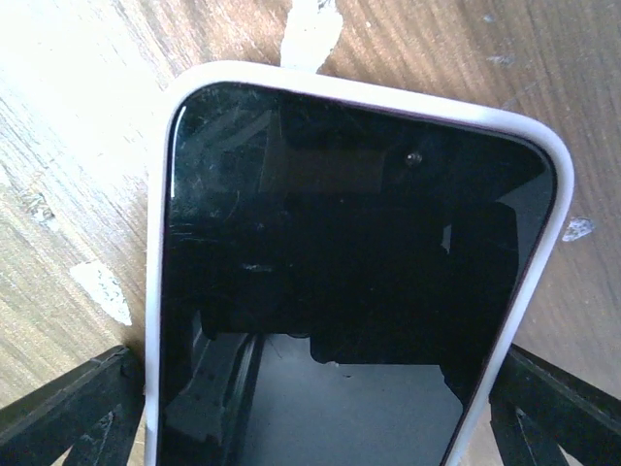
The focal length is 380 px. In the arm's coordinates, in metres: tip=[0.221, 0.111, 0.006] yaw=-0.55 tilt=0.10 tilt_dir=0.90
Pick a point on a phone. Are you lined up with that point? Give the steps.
Phone: pixel (352, 235)
Going straight down, the gripper lands at: (313, 365)
Gap right in the picture: about 0.008 m
Gap up in the picture: about 0.037 m
Picture right, in the arm's axes = (cos(yaw), sin(yaw)) = (cos(-0.55), sin(-0.55)) = (0.853, -0.523)
Picture up, in the arm's axes = (-sin(yaw), cos(yaw)) = (0.523, 0.853)
Move = gap right * picture right + gap up * picture up = 0.008 * (0.853, -0.523) + 0.037 * (0.523, 0.853) = (0.026, 0.027) m
Target = tip + move = (0.221, 0.111) + (0.026, 0.027) = (0.247, 0.138) m
Distance to move = sqrt(0.026^2 + 0.027^2) = 0.037 m
Lined up (within 0.02 m)? 0.037 >= 0.02, so no
